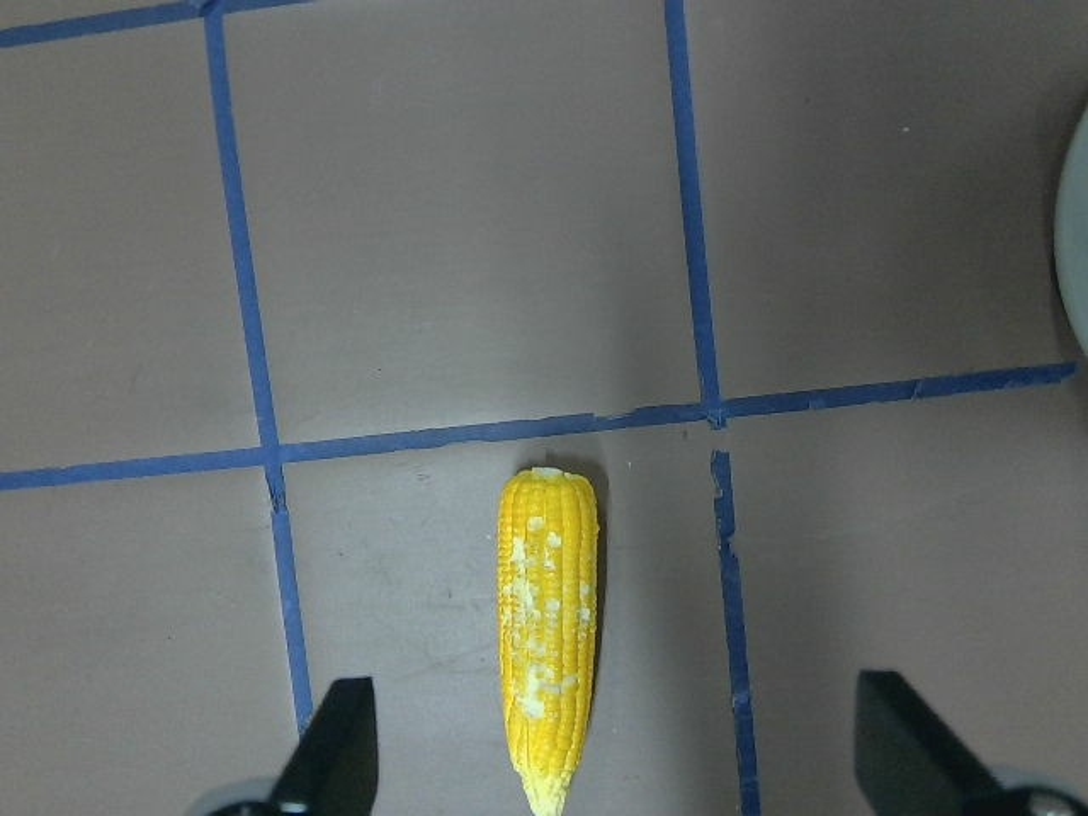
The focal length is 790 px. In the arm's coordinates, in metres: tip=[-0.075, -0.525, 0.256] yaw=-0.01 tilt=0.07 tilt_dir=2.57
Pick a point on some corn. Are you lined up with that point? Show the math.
Corn: pixel (549, 505)
Going straight down, the gripper lands at: (602, 485)
Error right in the image ≈ -0.026 m
Error up in the image ≈ -0.002 m
Image right, in the arm's axes = (cos(yaw), sin(yaw)) = (cos(-0.01), sin(-0.01)) = (1.000, -0.010)
Image up, in the arm's axes = (-sin(yaw), cos(yaw)) = (0.010, 1.000)
Move = error right · image right + error up · image up = -0.026 · (1.000, -0.010) + (-0.002) · (0.010, 1.000) = (-0.026, -0.002) m
New position = tip + move = (-0.075, -0.525) + (-0.026, -0.002) = (-0.101, -0.527) m
Length of the move = √((-0.026)² + (-0.002)²) = 0.026 m
Lined up (within 0.02 m)? 0.026 ≥ 0.02, so no
